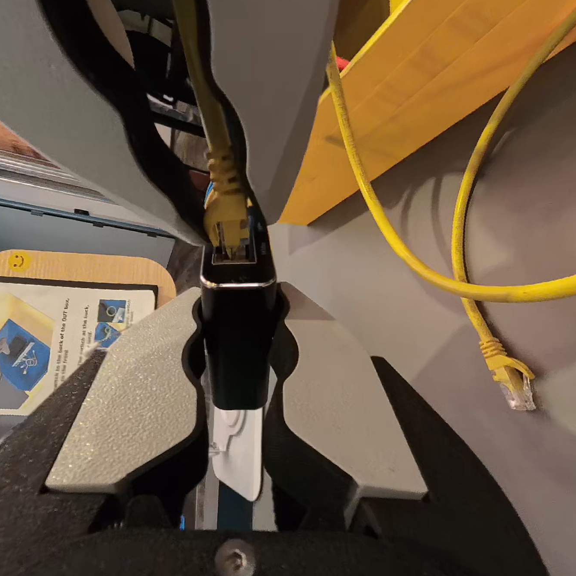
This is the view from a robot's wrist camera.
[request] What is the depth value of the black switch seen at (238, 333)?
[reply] Looks like 10.3cm.
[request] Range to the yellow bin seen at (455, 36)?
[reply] Looks like 19.4cm.
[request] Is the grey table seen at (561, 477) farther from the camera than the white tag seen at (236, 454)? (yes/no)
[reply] No
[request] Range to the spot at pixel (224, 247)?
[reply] Somewhere near 10.0cm.
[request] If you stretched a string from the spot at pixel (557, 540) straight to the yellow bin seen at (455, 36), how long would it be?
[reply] Somewhere around 24.6cm.
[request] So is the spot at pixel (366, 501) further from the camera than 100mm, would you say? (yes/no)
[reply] No
